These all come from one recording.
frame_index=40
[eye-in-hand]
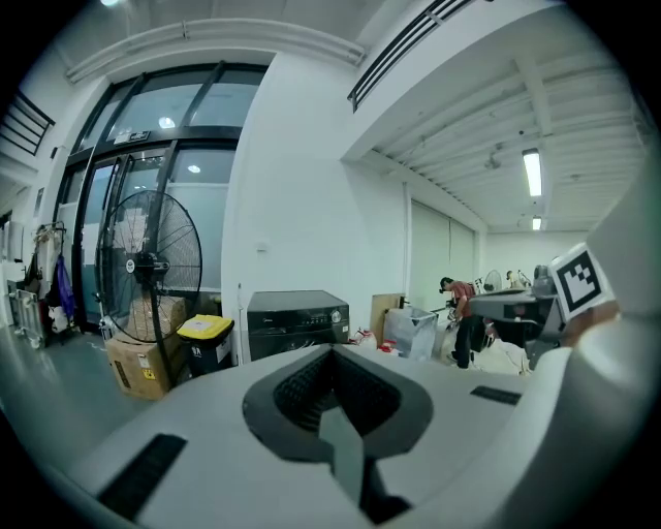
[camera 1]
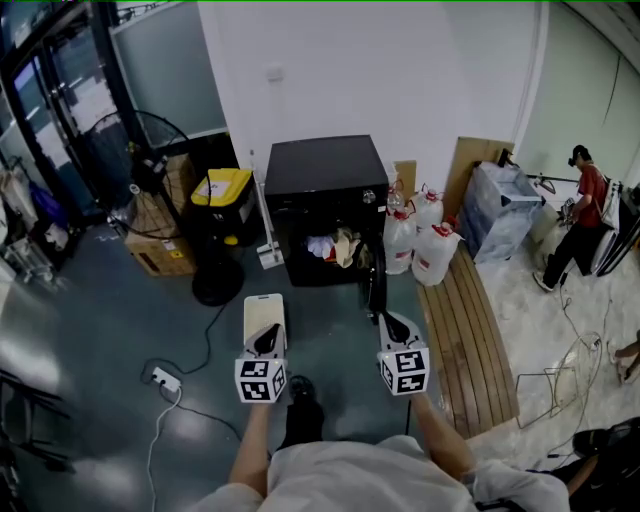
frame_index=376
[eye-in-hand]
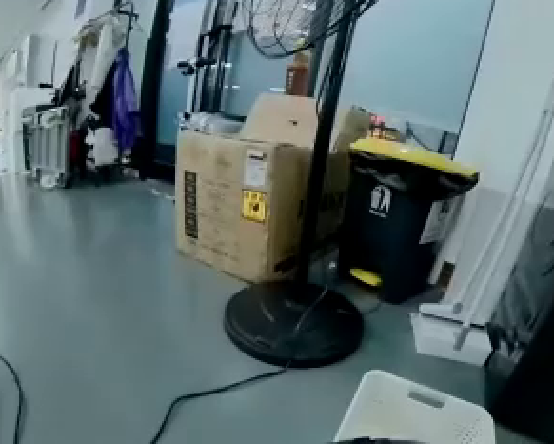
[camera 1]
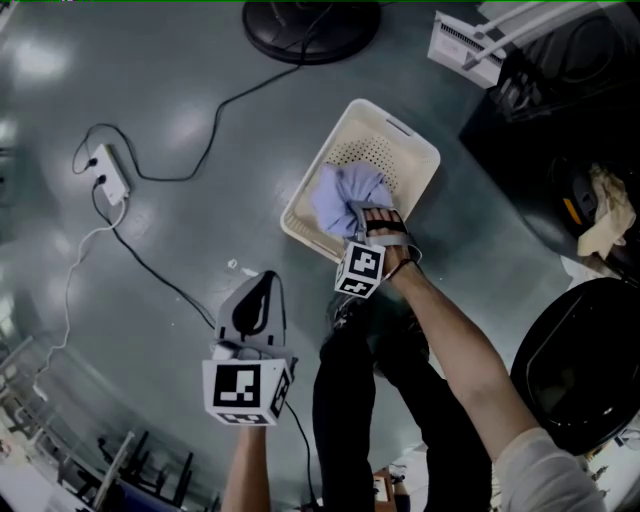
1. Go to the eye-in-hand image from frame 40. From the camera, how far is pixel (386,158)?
It's 1.89 m away.
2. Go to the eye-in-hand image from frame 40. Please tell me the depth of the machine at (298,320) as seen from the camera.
Its depth is about 0.82 m.
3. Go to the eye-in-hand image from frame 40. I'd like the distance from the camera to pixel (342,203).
The depth is 1.74 m.
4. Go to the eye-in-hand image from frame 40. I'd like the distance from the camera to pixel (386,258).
It's roughly 2.03 m from the lens.
